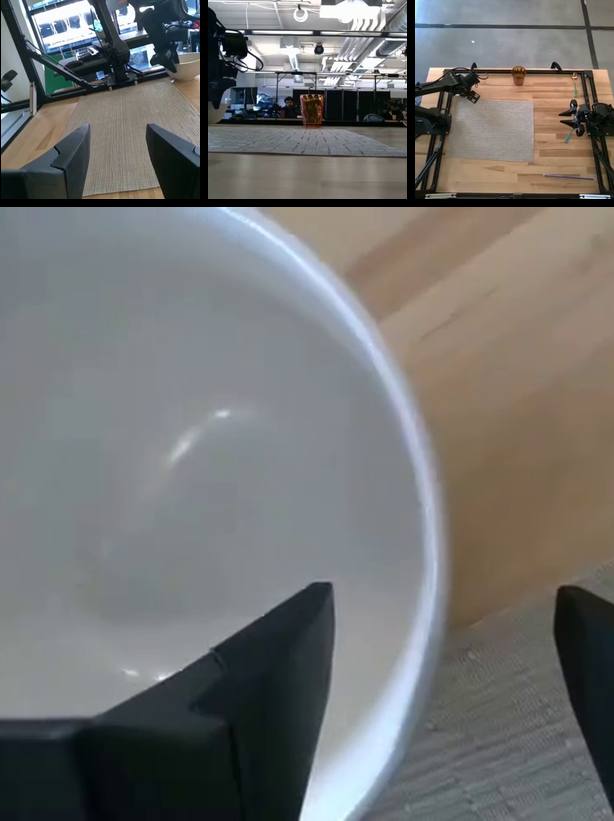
From where the picture was taken, pixel (2, 704) is about 173 mm away.
The vector from pixel (458, 261) to pixel (443, 388) has a length of 42 mm.
In camera coordinates, pixel (532, 390) has a depth of 167 mm.
Straight-line distance, pixel (33, 499) to pixel (210, 419): 59 mm.
The picture puts pixel (33, 499) at a depth of 186 mm.
